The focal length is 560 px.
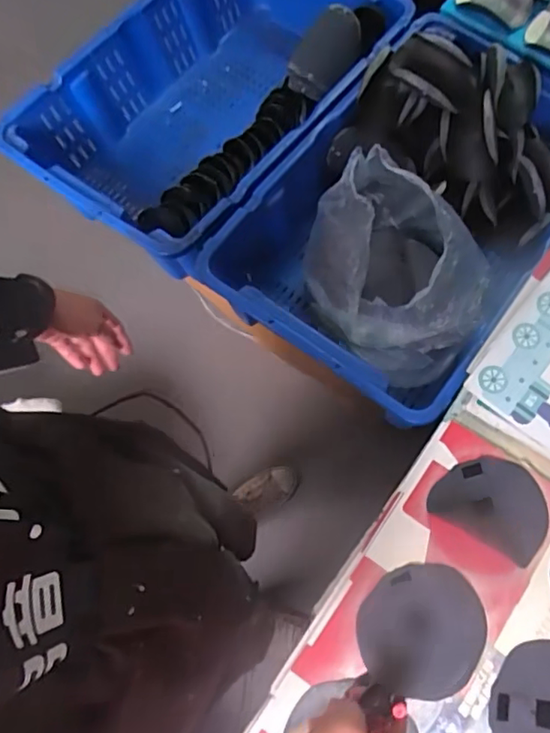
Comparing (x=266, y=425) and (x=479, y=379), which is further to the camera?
(x=266, y=425)

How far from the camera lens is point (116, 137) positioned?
1250 mm

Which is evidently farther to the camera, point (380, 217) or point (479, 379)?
point (380, 217)

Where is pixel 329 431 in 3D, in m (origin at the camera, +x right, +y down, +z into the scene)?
(0.180, 0.190, 1.627)

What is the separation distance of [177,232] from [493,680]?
2.529 feet

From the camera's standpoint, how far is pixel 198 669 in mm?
547

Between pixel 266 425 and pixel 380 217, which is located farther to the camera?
pixel 266 425

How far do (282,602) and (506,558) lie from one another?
2.874ft

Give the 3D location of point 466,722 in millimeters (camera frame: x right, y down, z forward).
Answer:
(223, 408, 602)

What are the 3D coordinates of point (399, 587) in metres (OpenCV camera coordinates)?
(0.161, 0.275, 0.674)

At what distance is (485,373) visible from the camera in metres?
0.741

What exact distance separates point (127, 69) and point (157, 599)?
43.13 inches

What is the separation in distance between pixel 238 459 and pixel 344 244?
1010 mm

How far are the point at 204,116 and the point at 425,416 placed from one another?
0.840m

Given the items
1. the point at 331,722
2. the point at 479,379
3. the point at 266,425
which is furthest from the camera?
the point at 266,425

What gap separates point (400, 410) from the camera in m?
0.784

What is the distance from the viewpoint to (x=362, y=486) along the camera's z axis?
5.064ft

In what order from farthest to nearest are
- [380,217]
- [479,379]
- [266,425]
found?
[266,425] → [380,217] → [479,379]

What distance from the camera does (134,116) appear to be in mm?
1261

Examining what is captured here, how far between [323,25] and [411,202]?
393 millimetres

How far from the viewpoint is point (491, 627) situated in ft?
2.075

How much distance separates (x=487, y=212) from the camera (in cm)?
98.9

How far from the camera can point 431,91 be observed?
0.905 m
